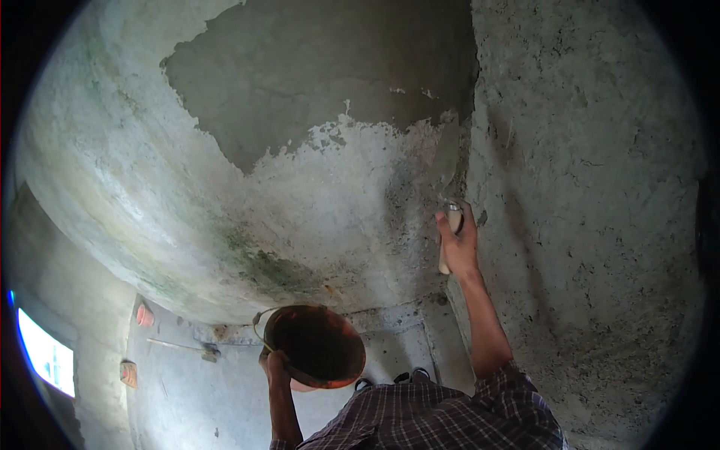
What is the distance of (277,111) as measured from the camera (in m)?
0.407

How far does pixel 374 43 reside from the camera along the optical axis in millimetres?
322

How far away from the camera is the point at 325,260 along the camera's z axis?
0.856 meters

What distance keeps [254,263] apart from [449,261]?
0.722m

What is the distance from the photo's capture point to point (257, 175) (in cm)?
52.6

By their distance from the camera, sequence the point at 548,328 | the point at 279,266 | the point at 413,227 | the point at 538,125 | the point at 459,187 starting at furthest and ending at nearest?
the point at 279,266 > the point at 413,227 > the point at 459,187 > the point at 548,328 > the point at 538,125

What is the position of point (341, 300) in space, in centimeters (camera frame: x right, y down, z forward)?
(-10.1, 38.2, 120.1)

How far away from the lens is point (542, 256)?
33.7cm

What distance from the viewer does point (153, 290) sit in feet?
3.098

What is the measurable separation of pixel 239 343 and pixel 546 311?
178.5cm

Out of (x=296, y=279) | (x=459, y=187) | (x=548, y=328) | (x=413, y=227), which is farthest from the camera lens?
(x=296, y=279)

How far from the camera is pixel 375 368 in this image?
1204 mm

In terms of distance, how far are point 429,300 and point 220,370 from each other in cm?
167.2

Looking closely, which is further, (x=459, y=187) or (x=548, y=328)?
(x=459, y=187)

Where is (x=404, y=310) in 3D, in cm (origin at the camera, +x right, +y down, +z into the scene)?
(26.8, 48.4, 130.3)

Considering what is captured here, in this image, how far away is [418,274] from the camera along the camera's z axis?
1053mm

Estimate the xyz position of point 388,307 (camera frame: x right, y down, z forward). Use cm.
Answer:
(17.0, 47.1, 133.3)

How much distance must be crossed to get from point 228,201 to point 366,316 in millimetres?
1064

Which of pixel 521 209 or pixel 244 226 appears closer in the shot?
pixel 521 209

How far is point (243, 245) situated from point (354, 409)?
624mm

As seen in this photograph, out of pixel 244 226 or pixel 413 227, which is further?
pixel 413 227

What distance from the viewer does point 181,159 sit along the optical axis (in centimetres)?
43.8

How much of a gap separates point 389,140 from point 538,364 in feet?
2.202
